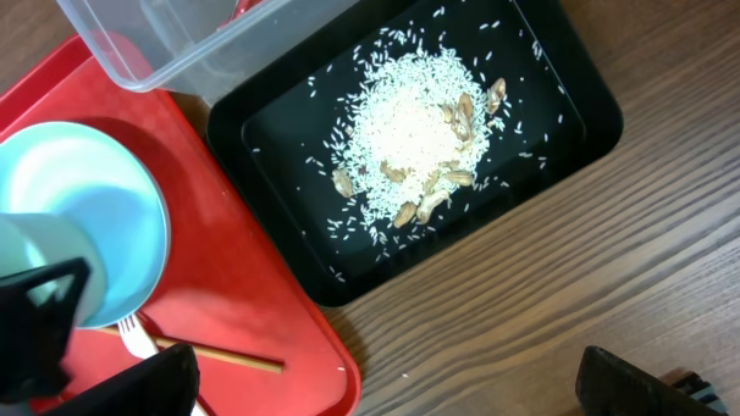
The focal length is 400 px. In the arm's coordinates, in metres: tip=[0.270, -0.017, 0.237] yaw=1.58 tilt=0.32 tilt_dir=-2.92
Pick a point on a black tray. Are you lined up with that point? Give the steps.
Black tray: at (266, 120)
Where the gripper would land: (408, 227)
Gap right in the image ≈ -0.122 m
Gap up in the image ≈ 0.092 m
Image right, in the arm's axes = (cos(yaw), sin(yaw)) = (cos(1.58), sin(1.58)) = (-0.009, 1.000)
Image up, in the arm's axes = (-sin(yaw), cos(yaw)) = (-1.000, -0.009)
Move = gap right · image right + gap up · image up = -0.122 · (-0.009, 1.000) + 0.092 · (-1.000, -0.009) = (-0.091, -0.123) m
Target = tip + move = (0.270, -0.017) + (-0.091, -0.123) = (0.179, -0.140) m
Distance to move = √((-0.091)² + (-0.123)²) = 0.153 m
Lined up (within 0.02 m)? 0.153 ≥ 0.02, so no
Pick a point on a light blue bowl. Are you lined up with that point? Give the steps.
Light blue bowl: at (75, 177)
Where the gripper would land: (408, 227)
Gap right in the image ≈ -0.303 m
Gap up in the image ≈ 0.043 m
Image right, in the arm's axes = (cos(yaw), sin(yaw)) = (cos(1.58), sin(1.58)) = (-0.009, 1.000)
Image up, in the arm's axes = (-sin(yaw), cos(yaw)) = (-1.000, -0.009)
Move = gap right · image right + gap up · image up = -0.303 · (-0.009, 1.000) + 0.043 · (-1.000, -0.009) = (-0.040, -0.303) m
Target = tip + move = (0.270, -0.017) + (-0.040, -0.303) = (0.230, -0.320) m
Distance to move = √((-0.040)² + (-0.303)²) = 0.306 m
Lined up (within 0.02 m)? 0.306 ≥ 0.02, so no
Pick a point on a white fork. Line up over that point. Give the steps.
White fork: at (139, 343)
Where the gripper would land: (408, 227)
Gap right in the image ≈ -0.249 m
Gap up in the image ≈ -0.112 m
Image right, in the arm's axes = (cos(yaw), sin(yaw)) = (cos(1.58), sin(1.58)) = (-0.009, 1.000)
Image up, in the arm's axes = (-sin(yaw), cos(yaw)) = (-1.000, -0.009)
Move = gap right · image right + gap up · image up = -0.249 · (-0.009, 1.000) + (-0.112) · (-1.000, -0.009) = (0.114, -0.248) m
Target = tip + move = (0.270, -0.017) + (0.114, -0.248) = (0.384, -0.265) m
Distance to move = √(0.114² + (-0.248)²) = 0.273 m
Lined up before moving (within 0.02 m)? 0.273 ≥ 0.02, so no
